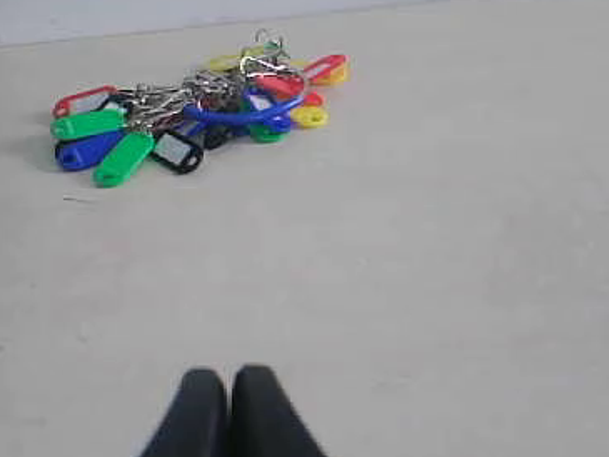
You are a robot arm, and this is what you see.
Given the spot at pixel (x=257, y=19) and the spot at pixel (x=172, y=127), return the one closer to the camera. Reply in plain English.

Looking at the spot at pixel (x=257, y=19) and the spot at pixel (x=172, y=127), the camera sits closer to the spot at pixel (x=172, y=127).

how far the spot at pixel (x=257, y=274) from the spot at pixel (x=176, y=89)
(Unit: centimeters) Reply in plain English.

The vector from the spot at pixel (x=257, y=274) to the spot at pixel (x=176, y=89) has a length of 18.7cm.

Which one is closer to the lens, the spot at pixel (x=516, y=366) or the spot at pixel (x=257, y=274), in this image? Reply in plain English.

The nearer to the camera, of the spot at pixel (x=516, y=366) and the spot at pixel (x=257, y=274), is the spot at pixel (x=516, y=366).

Find the distance between the spot at pixel (x=204, y=249) and the camera. (Unit: centimeters) Reply in plain English.

From the viewpoint of this photo, the spot at pixel (x=204, y=249) is 43.4cm away.

Tell me the distance from the camera to the spot at pixel (x=176, y=89). (Unit: centimeters) Reply in plain English.

The camera sees the spot at pixel (x=176, y=89) at a depth of 54.6cm.

how far is the spot at pixel (x=257, y=19) from the spot at pixel (x=204, y=249) in real life
(Unit: centimeters) Reply in plain English.

The 3D distance between the spot at pixel (x=204, y=249) and the spot at pixel (x=257, y=19) comes to 29.8cm.

Camera distance of the spot at pixel (x=9, y=50)? (Unit: centimeters) Reply in plain English.

In this image, the depth of the spot at pixel (x=9, y=50) is roughly 66.3cm.

